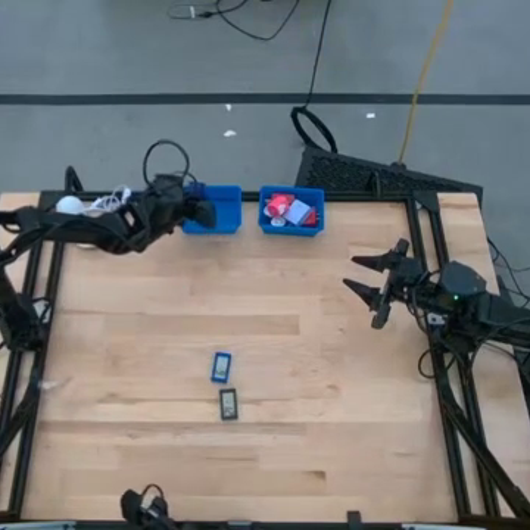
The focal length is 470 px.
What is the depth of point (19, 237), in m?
0.71
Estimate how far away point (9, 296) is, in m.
0.83
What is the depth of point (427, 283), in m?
0.88
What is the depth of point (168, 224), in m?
0.95
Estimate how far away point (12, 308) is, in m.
0.87
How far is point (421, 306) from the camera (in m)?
0.88
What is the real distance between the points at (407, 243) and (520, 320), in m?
0.24
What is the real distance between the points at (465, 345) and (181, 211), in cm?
62.9
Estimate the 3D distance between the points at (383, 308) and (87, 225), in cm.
54.9
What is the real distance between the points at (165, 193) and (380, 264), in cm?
44.0
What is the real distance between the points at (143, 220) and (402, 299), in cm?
51.3
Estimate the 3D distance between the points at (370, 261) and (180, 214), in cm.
39.6
